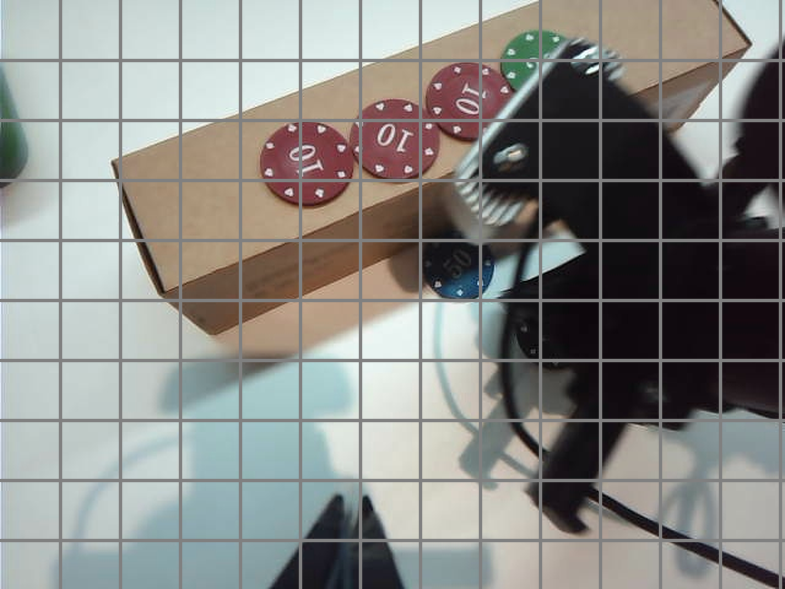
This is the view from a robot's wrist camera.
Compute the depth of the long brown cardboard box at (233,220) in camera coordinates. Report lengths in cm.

Approximately 22.7 cm

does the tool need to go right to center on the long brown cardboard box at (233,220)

Nope

